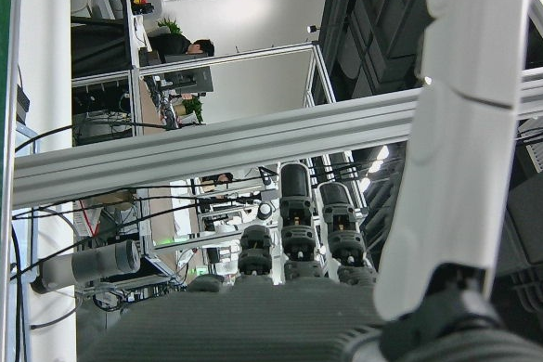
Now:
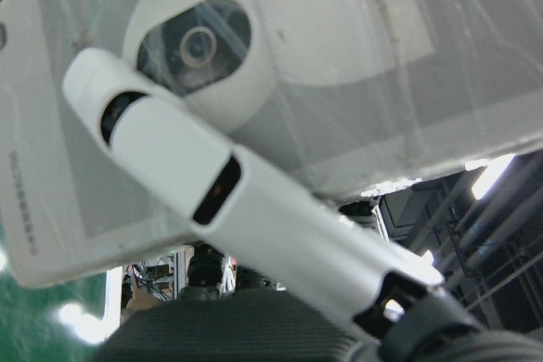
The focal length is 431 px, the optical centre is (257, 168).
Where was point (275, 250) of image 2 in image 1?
out of view
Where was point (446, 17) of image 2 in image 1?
out of view
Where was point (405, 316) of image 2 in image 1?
on the gripper
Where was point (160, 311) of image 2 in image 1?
on the gripper
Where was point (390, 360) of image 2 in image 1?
on the gripper
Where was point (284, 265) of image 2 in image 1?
out of view
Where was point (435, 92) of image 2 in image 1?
out of view
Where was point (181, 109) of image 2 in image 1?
out of view
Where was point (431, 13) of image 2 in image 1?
out of view
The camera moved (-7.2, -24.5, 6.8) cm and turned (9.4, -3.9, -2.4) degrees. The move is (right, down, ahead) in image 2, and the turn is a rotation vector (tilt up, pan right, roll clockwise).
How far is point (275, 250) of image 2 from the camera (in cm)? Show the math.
Same point in image 1: out of view, so can't triangulate
Depth by eye ≈ 12.7 cm
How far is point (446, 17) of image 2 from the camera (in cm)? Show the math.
Same point in image 1: out of view, so can't triangulate
Depth by eye ≈ 15.2 cm
